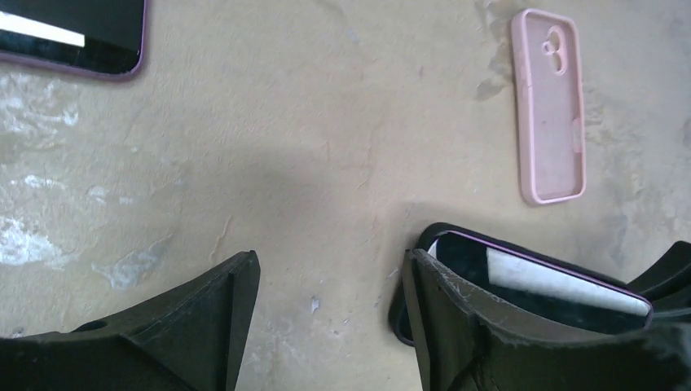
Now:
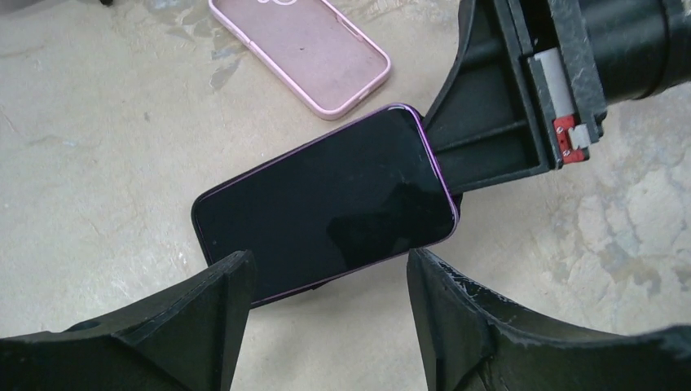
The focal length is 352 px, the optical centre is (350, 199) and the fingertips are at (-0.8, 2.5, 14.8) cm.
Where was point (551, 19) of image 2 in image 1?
out of view
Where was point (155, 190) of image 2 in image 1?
[391, 153]
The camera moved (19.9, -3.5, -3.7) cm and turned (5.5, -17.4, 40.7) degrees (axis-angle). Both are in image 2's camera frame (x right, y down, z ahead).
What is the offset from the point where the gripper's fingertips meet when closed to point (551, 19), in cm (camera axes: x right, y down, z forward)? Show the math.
Same point in image 1: out of view, so can't triangulate
Depth by eye ≈ 14.4 cm
Right of the camera ≈ 8.3 cm
Down from the camera ≈ -7.5 cm
Offset = (right, down, depth) - fingertips = (8.3, -7.5, 14.4) - (-0.8, 2.5, 14.8) = (9.1, -10.0, -0.4) cm
If I closed now, would that point be between the fingertips? no
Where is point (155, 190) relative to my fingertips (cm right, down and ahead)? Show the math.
Same point in image 1: (391, 153)
Lens distortion: small
Without the rotation = (391, 153) rotated by (-5.5, 17.4, -40.7) degrees = (464, 128)
Disparity in x = 464 - 155 = 309 px
Pixels from centre = 464 - 350 = 114 px
Depth = (focal length × move right - pixels from centre × move ahead) / disparity = (352 × 19.9 - 114 × (-3.7)) / 309 = (7004.8 - (-421.8)) / 309 = 7426.6 / 309 = 24.0 cm
Right of the camera ≈ -13.5 cm
Down from the camera ≈ -0.6 cm
Offset = (right, down, depth) - fingertips = (-13.5, -0.6, 24.0) - (-0.8, 2.5, 14.8) = (-12.7, -3.1, 9.2) cm
If I closed now, would that point be between the fingertips? no
